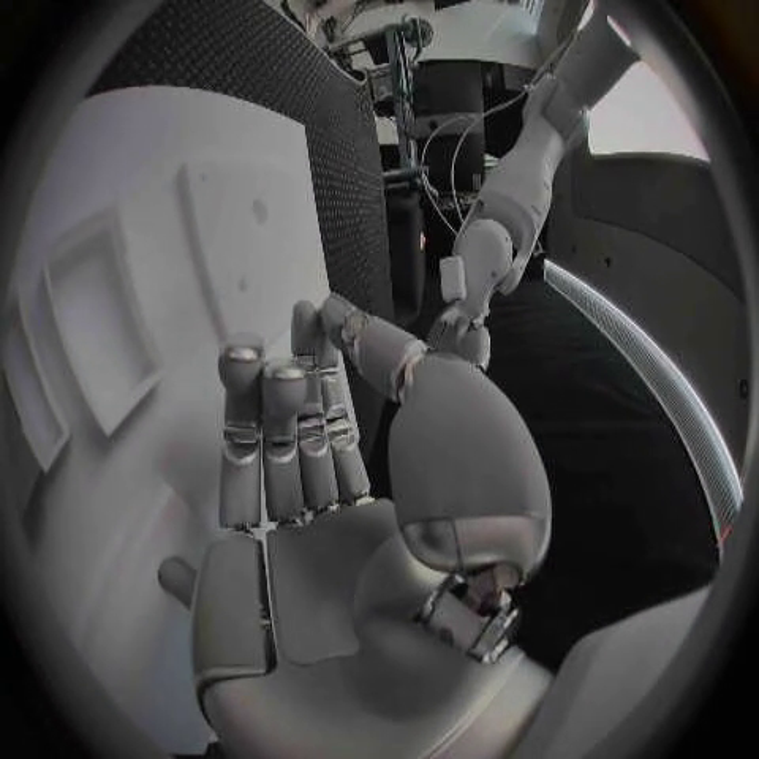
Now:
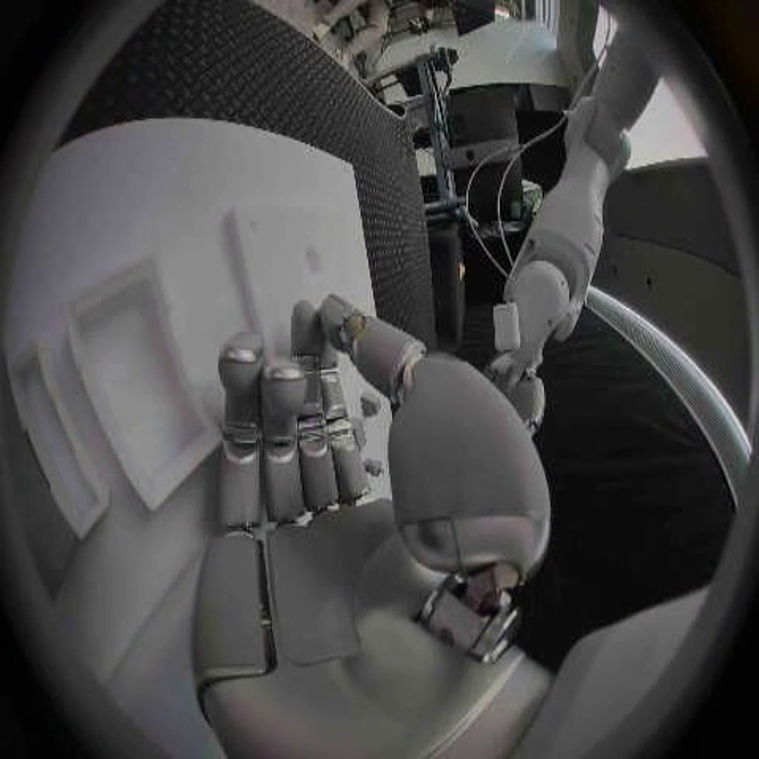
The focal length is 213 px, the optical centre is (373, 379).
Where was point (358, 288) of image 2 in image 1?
[308, 245]
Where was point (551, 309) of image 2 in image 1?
[495, 262]
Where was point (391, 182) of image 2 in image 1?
[346, 146]
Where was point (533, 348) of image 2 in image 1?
[479, 300]
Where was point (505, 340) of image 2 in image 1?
[451, 291]
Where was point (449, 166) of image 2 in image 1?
[412, 136]
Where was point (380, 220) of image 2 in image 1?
[334, 182]
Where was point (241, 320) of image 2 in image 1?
[190, 266]
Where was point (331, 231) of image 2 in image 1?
[280, 188]
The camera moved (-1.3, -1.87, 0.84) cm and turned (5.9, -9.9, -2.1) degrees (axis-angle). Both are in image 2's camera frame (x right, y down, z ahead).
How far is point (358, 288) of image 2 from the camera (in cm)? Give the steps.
Match in image 1: (308, 245)
Lens distortion: too large to triangulate
Depth by eye ≈ 20.6 cm
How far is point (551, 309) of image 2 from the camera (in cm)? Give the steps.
Match in image 1: (495, 262)
Lens distortion: too large to triangulate
Depth by eye ≈ 18.6 cm
